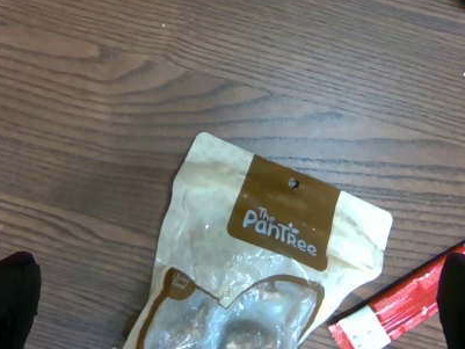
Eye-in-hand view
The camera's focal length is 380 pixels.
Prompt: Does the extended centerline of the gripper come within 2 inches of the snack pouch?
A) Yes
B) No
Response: B

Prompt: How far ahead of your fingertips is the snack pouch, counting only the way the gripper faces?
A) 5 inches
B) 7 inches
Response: A

